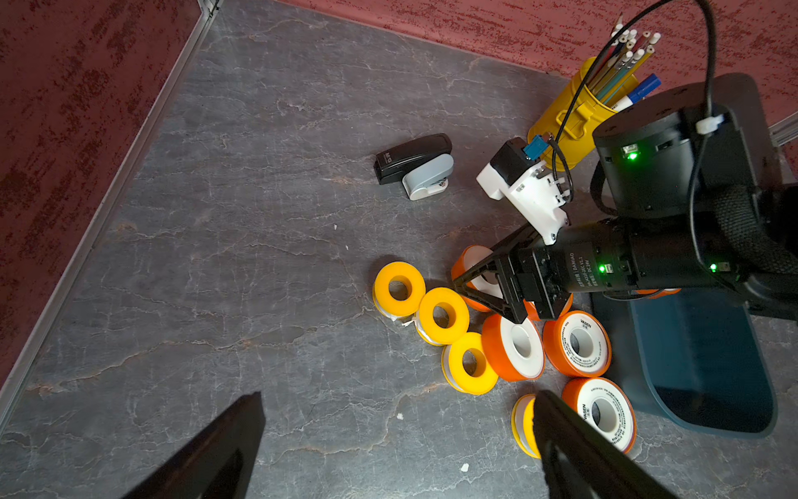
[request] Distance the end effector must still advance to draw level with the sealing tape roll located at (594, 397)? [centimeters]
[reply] Around 14.5 cm forward.
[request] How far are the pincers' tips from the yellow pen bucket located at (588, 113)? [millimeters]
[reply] 416 mm from the fingertips.
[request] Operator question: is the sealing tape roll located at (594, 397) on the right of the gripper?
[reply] yes
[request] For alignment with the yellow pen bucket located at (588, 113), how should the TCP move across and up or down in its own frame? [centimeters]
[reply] It's 24.6 cm right and 7.0 cm up.
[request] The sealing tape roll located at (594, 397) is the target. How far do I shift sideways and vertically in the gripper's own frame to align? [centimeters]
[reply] It's 22.1 cm right and 19.2 cm down.
